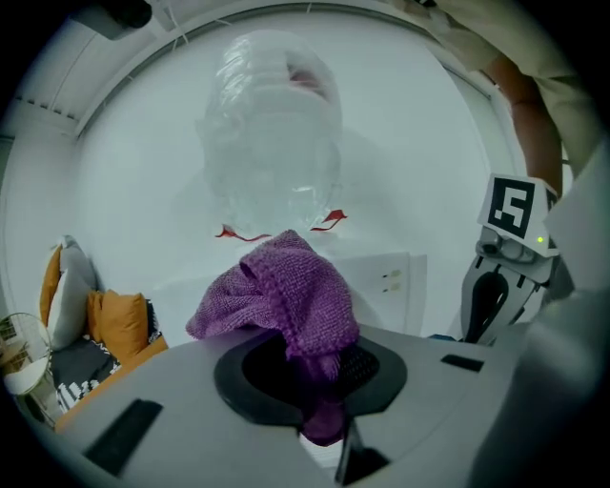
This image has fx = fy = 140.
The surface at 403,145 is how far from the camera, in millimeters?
Roughly 447 millimeters from the viewpoint.
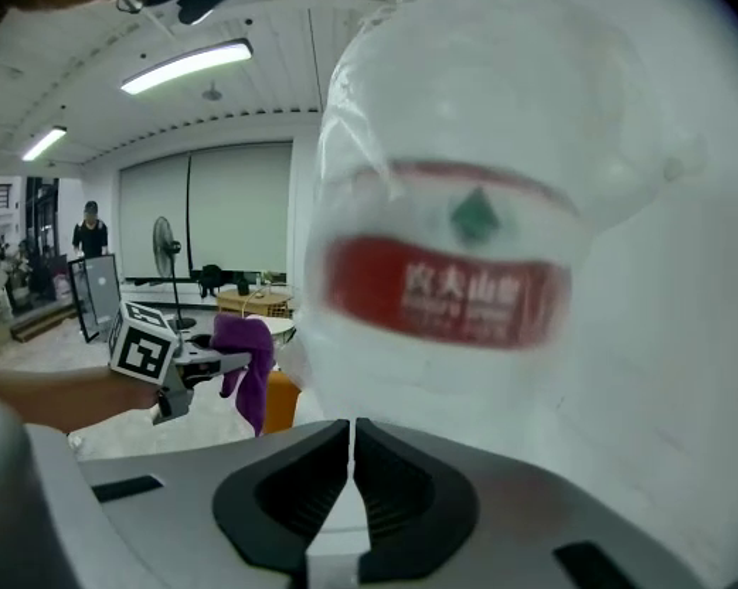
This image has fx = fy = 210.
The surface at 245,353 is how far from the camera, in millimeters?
Roughly 286 millimeters from the viewpoint.
